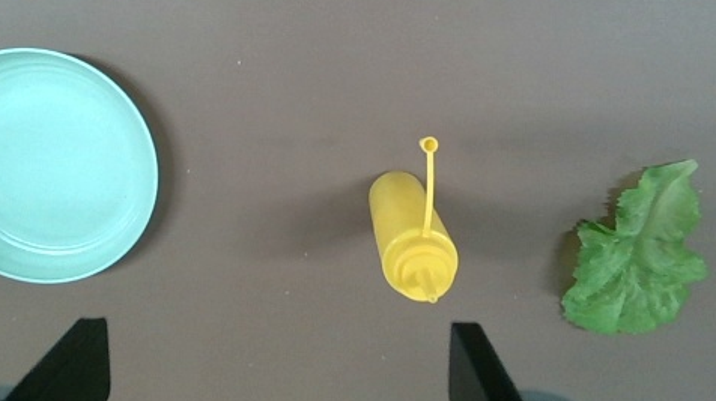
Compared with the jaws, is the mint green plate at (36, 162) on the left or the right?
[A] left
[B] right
A
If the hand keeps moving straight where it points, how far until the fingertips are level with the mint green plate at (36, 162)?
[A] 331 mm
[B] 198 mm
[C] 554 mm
A
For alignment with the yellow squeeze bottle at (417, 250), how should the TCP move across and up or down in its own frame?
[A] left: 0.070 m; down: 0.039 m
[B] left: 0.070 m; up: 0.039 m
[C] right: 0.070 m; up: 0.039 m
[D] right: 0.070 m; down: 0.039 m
D
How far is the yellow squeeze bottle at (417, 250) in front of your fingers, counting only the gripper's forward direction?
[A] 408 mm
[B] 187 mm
B
